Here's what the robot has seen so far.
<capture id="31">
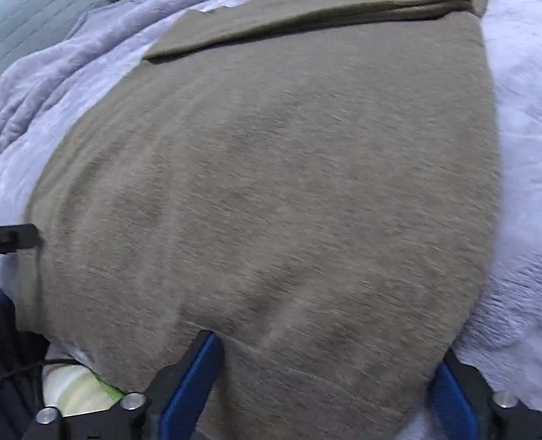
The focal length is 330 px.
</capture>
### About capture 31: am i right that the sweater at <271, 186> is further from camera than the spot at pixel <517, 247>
Yep.

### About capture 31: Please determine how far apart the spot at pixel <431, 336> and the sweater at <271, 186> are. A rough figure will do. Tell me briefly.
Just about 9 centimeters.

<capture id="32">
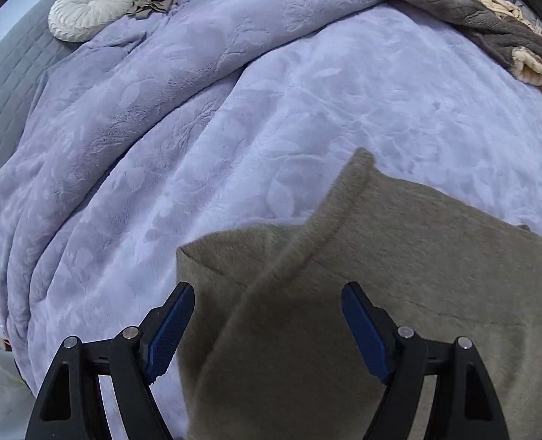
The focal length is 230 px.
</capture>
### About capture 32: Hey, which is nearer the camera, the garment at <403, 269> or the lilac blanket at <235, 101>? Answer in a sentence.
The garment is closer.

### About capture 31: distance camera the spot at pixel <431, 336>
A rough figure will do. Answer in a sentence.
The spot at pixel <431, 336> sits about 8 centimeters away.

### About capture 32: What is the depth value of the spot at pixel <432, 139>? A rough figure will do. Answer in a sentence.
Its depth is about 14 centimeters.

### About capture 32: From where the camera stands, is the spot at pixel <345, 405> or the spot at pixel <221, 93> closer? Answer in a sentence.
The spot at pixel <345, 405> is nearer the lens.

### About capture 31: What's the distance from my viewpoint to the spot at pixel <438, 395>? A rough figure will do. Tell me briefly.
About 8 centimeters.

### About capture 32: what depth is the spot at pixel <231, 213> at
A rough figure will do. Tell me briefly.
Close to 17 centimeters.

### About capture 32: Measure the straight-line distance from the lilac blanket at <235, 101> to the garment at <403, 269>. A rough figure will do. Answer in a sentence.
That's roughly 21 centimeters.

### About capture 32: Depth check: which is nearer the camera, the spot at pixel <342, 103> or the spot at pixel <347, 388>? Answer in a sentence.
The spot at pixel <347, 388> is nearer the lens.

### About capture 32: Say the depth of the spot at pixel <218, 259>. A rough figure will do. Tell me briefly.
Depth: 15 centimeters.

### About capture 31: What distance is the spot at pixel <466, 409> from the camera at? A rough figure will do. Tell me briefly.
6 centimeters from the camera.

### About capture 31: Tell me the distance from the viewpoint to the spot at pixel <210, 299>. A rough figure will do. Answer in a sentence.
That's 12 centimeters.

